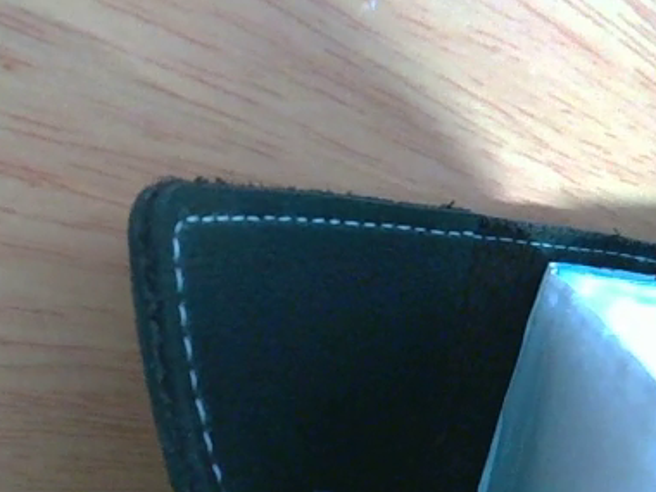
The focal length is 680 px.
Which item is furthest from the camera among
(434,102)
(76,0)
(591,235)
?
(591,235)

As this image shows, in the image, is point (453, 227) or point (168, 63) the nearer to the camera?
point (168, 63)

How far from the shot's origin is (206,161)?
7.6 centimetres

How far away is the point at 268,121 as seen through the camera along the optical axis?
0.079m

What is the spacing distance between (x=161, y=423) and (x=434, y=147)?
0.167 feet

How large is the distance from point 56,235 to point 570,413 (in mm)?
71

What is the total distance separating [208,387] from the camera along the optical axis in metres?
0.072

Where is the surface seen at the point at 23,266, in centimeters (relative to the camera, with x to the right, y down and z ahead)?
(-3.2, 0.2, 6.8)

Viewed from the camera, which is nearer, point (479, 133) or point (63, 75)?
point (63, 75)

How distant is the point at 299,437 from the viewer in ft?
0.275

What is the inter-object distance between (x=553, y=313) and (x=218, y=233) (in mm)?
54

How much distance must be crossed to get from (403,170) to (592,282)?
0.038 m

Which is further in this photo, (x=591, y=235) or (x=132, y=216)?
(x=591, y=235)

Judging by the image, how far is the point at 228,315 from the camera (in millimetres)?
75

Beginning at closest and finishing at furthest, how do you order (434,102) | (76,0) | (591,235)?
(76,0), (434,102), (591,235)

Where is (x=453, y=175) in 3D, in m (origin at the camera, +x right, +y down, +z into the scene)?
(0.017, -0.010, 0.097)

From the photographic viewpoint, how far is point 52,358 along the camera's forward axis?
7.2 centimetres

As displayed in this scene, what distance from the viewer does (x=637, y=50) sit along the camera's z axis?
0.361 feet

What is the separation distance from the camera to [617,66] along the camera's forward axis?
10.9 cm

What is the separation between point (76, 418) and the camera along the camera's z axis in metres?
0.076

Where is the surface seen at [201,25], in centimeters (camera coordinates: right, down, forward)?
(-1.3, -2.3, 7.2)
